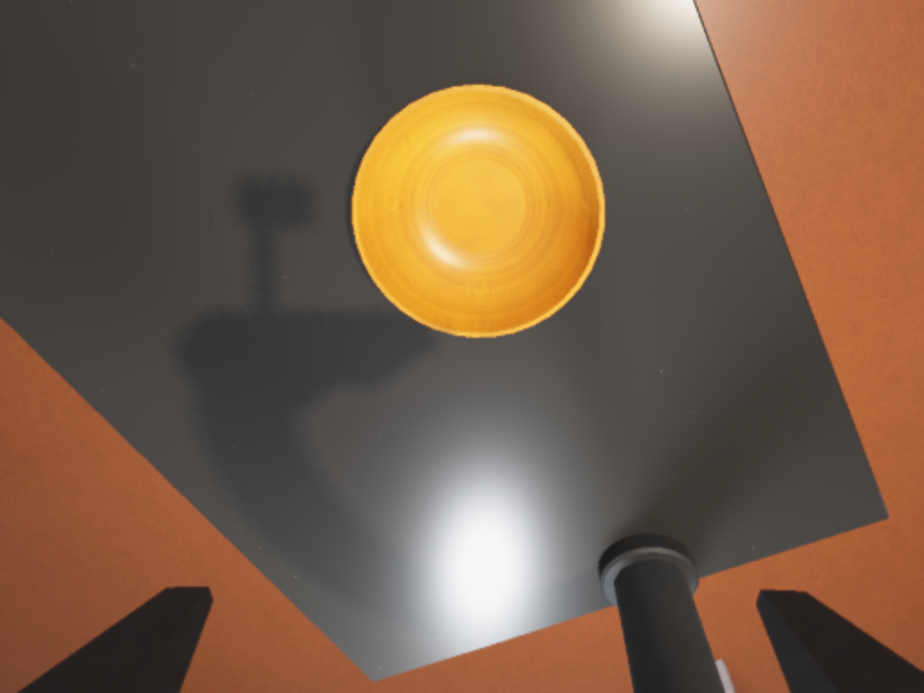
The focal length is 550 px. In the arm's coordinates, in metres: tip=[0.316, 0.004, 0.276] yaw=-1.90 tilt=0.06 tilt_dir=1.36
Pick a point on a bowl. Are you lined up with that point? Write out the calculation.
Bowl: at (479, 210)
Where the gripper would land: (503, 212)
Offset right in the picture ≈ -0.017 m
Offset up in the picture ≈ 0.001 m
Picture right, in the arm's axes = (cos(yaw), sin(yaw)) = (cos(-1.90), sin(-1.90)) = (-0.323, -0.946)
Picture up, in the arm's axes = (-sin(yaw), cos(yaw)) = (0.946, -0.323)
Move = offset right × picture right + offset up × picture up = -0.017 × (-0.323, -0.946) + 0.001 × (0.946, -0.323) = (0.006, 0.016) m
New position = tip + move = (0.316, 0.004) + (0.006, 0.016) = (0.322, 0.020) m
Distance to move = √(0.006² + 0.016²) = 0.017 m
Lined up (within 0.02 m)? 0.017 < 0.02, so yes
